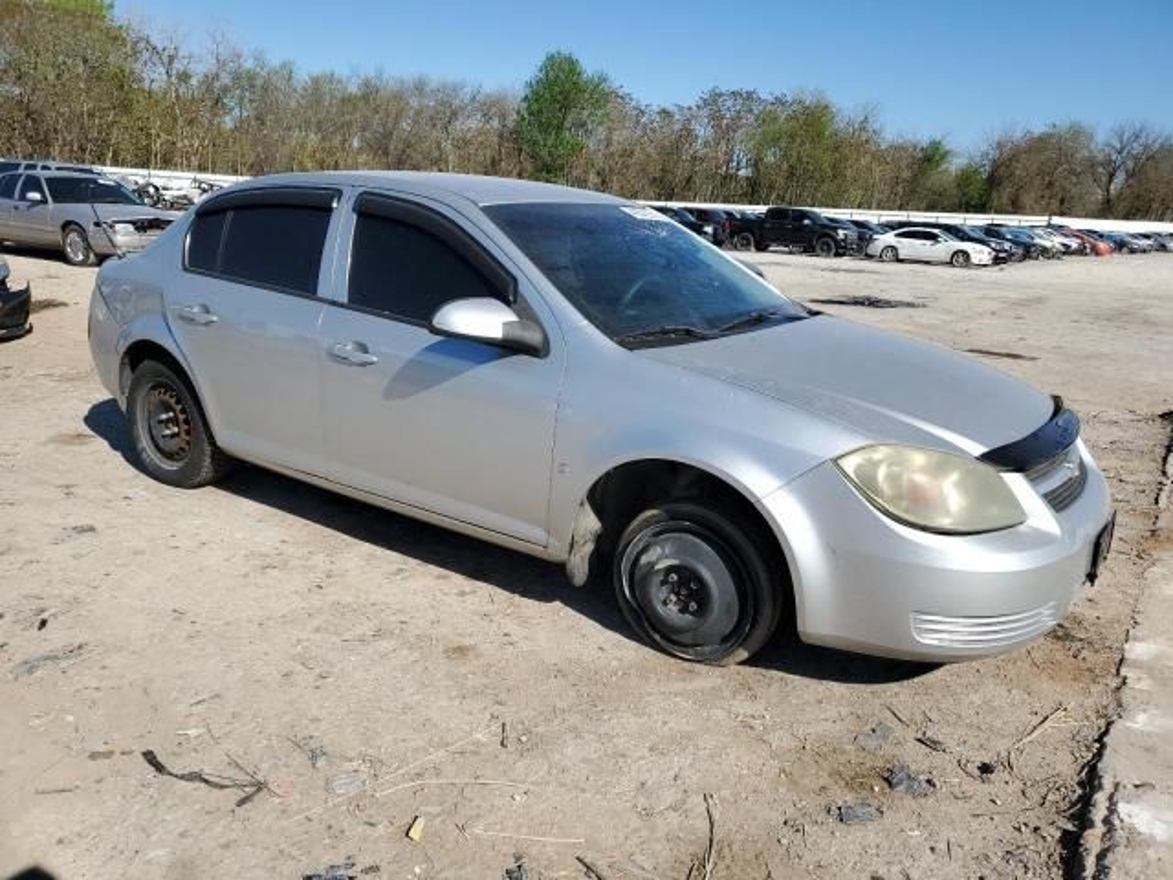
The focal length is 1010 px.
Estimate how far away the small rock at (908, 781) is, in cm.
302.3
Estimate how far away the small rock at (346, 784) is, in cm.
291.8
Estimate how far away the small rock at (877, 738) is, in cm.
327.1
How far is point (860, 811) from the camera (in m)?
2.869
